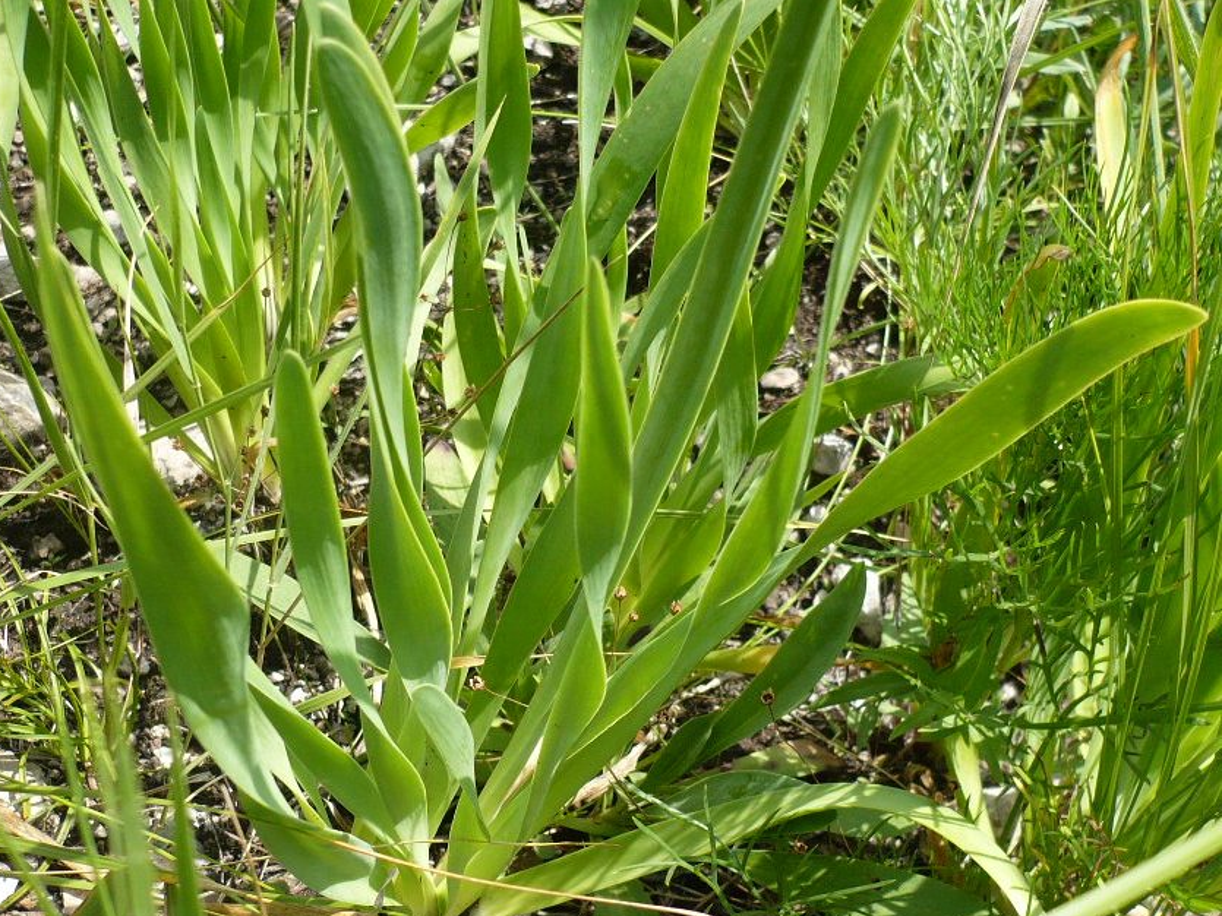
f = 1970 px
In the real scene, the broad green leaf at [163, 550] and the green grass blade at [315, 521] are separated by 71 millimetres, point to point.
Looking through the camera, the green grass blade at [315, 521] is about 487 millimetres away.
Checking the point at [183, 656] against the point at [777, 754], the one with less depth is the point at [183, 656].
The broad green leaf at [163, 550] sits 421 millimetres from the camera.
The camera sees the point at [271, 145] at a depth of 721 millimetres.
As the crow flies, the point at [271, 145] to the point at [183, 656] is 318 millimetres.
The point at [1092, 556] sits 587 millimetres from the camera.
